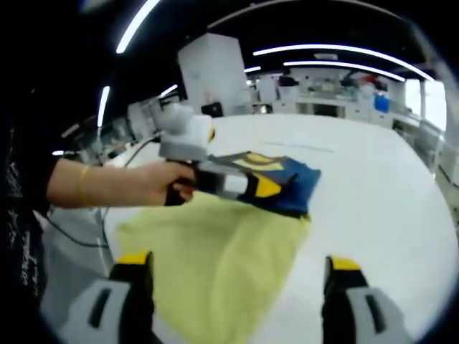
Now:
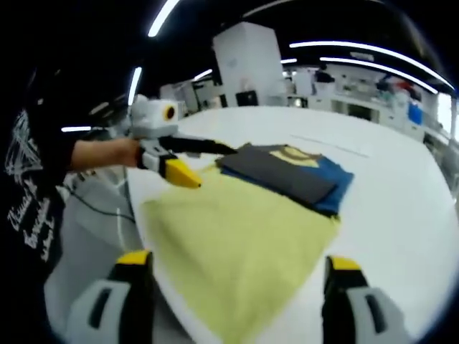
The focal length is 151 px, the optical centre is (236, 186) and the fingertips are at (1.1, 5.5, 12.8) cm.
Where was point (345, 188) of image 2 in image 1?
[312, 186]
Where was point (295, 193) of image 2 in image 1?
[259, 198]
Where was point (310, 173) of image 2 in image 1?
[274, 176]
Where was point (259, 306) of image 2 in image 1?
[238, 315]
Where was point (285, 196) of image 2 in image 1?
[250, 204]
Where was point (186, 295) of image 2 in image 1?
[165, 313]
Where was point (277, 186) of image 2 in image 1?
[242, 195]
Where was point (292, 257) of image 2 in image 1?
[264, 264]
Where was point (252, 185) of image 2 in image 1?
[217, 197]
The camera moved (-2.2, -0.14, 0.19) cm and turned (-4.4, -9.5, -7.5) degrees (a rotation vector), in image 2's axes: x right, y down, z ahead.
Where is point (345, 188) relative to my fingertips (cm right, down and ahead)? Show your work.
Match in image 1: (312, 186)
Lens distortion: too large to triangulate
Estimated depth ≈ 24.3 cm
Right of the camera ≈ 21.6 cm
Down from the camera ≈ 0.4 cm
From the fingertips = (right, down, depth) - fingertips = (21.6, 0.4, 24.3) - (1.1, 5.5, 12.8) = (20.5, -5.1, 11.5) cm
Between the fingers? no
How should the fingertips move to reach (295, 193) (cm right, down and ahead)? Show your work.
Match in image 1: (259, 198)
Lens distortion: too large to triangulate
Estimated depth ≈ 27.0 cm
Right of the camera ≈ 11.1 cm
Down from the camera ≈ 1.2 cm
From the fingertips = (right, down, depth) - fingertips = (11.1, 1.2, 27.0) - (1.1, 5.5, 12.8) = (10.0, -4.3, 14.2) cm
Between the fingers? no
